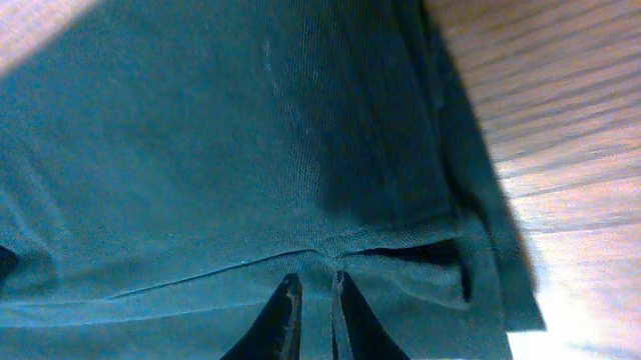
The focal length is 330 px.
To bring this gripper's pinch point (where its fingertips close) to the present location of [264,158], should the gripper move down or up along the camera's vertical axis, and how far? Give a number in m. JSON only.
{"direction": "up", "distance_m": 0.043}

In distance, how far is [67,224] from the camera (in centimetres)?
18.5

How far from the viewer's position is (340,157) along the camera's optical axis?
127 millimetres

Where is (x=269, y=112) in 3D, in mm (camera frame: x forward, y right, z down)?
(126, -18, -26)

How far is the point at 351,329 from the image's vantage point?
0.206ft

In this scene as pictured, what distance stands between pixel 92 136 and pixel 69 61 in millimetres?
34

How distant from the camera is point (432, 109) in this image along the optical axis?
0.367 feet

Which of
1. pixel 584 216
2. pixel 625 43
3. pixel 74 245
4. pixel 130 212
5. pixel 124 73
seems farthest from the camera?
pixel 74 245

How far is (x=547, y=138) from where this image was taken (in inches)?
4.21

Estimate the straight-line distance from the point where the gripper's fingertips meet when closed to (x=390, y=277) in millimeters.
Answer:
56

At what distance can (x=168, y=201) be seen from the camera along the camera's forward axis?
0.159m

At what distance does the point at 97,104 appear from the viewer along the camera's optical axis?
0.480 feet

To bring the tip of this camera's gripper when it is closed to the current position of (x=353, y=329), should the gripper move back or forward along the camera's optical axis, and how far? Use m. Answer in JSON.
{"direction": "back", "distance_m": 0.032}

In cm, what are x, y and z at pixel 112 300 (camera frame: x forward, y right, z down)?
(20.2, -12.9, 7.7)

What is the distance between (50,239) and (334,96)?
0.641 ft

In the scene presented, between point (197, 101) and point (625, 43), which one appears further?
point (197, 101)

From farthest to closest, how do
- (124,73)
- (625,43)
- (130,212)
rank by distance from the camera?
(130,212) → (124,73) → (625,43)

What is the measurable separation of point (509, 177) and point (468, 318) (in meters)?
0.068

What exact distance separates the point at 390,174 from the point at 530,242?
0.059 metres

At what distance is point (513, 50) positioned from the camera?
10.0 cm

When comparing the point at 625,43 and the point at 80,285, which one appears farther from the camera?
the point at 80,285

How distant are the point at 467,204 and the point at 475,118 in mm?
33

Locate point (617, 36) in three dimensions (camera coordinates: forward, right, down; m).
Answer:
(0.092, 0.085, -0.040)

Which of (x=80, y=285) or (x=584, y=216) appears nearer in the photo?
(x=584, y=216)

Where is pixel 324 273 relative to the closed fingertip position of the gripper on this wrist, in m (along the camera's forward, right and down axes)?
(0.054, 0.003, 0.009)

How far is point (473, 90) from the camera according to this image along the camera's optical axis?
0.351 feet

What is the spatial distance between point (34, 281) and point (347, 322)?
248 millimetres
